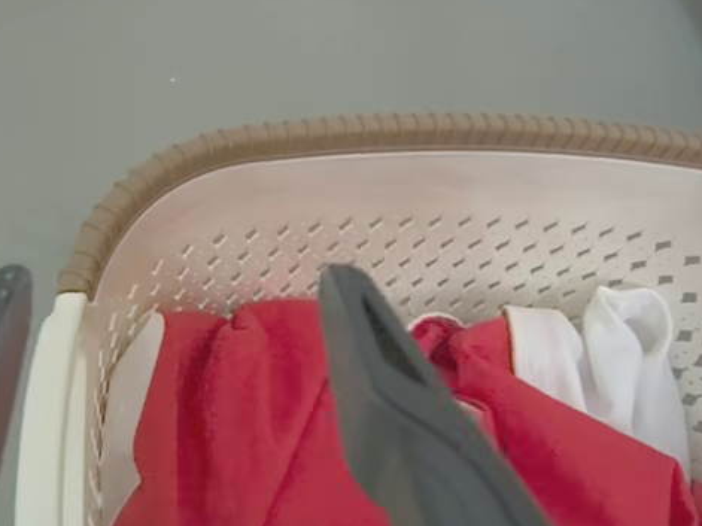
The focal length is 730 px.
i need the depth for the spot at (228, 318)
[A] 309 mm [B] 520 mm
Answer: A
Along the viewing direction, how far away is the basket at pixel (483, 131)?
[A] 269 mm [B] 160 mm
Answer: A
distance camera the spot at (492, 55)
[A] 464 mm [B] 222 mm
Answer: A
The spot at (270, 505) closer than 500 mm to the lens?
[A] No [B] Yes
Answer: B
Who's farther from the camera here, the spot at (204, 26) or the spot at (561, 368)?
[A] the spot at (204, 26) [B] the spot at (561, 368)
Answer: A
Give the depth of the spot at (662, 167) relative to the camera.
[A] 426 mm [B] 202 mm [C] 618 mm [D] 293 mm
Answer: D
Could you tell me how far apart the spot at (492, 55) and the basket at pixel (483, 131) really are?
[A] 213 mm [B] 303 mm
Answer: A
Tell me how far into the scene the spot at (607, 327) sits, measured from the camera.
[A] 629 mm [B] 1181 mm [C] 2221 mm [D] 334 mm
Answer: D
